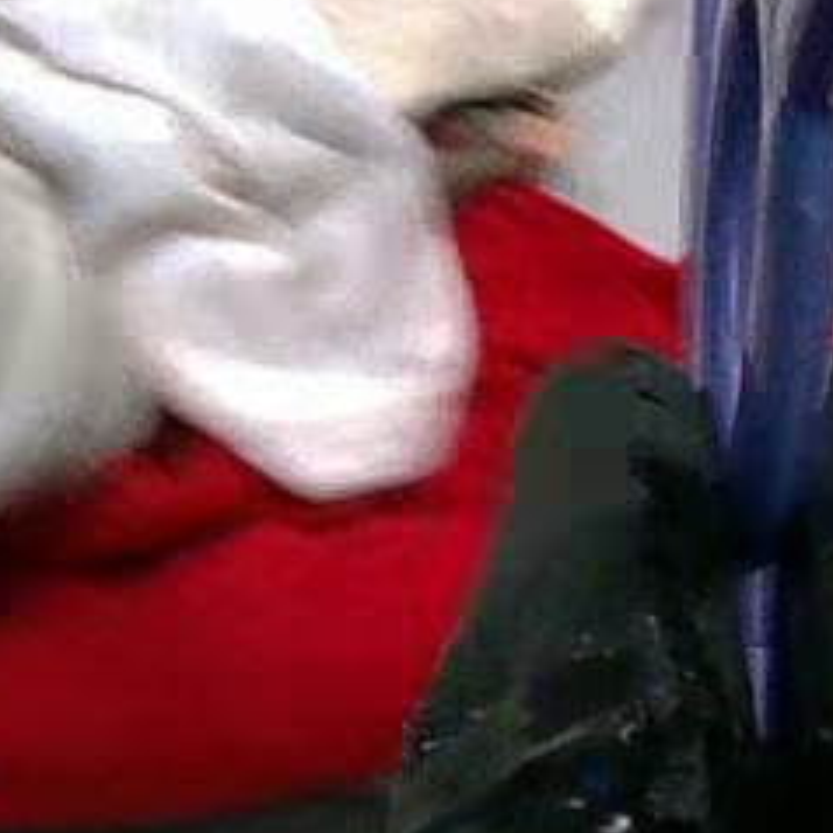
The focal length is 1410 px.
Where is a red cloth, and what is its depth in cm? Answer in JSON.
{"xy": [187, 642], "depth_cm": 22.7}
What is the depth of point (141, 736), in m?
0.217
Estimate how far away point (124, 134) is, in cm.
26.4
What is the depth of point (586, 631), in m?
0.062
